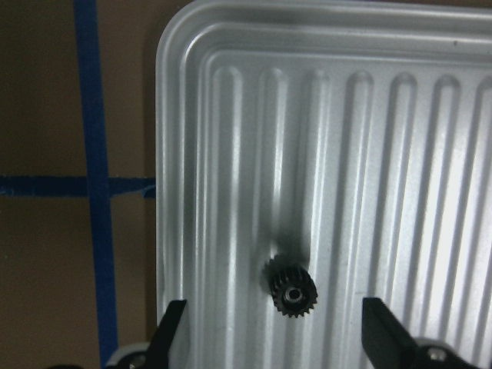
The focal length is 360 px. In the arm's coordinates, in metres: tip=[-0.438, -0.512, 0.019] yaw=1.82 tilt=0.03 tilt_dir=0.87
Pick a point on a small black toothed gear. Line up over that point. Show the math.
Small black toothed gear: at (293, 288)
Going straight down, the gripper lands at: (272, 305)
Error right in the image: about 0.009 m
Error up in the image: about 0.008 m
Image right, in the arm's axes = (cos(yaw), sin(yaw)) = (cos(1.82), sin(1.82)) = (-0.247, 0.969)
Image up, in the arm's axes = (-sin(yaw), cos(yaw)) = (-0.969, -0.247)
Move = error right * image right + error up * image up = 0.009 * (-0.247, 0.969) + 0.008 * (-0.969, -0.247) = (-0.010, 0.007) m
Target = tip + move = (-0.438, -0.512) + (-0.010, 0.007) = (-0.448, -0.505) m
Distance to move = sqrt((-0.010)^2 + 0.007^2) = 0.012 m
Lined up before the move (within 0.02 m)? 0.012 < 0.02, so yes
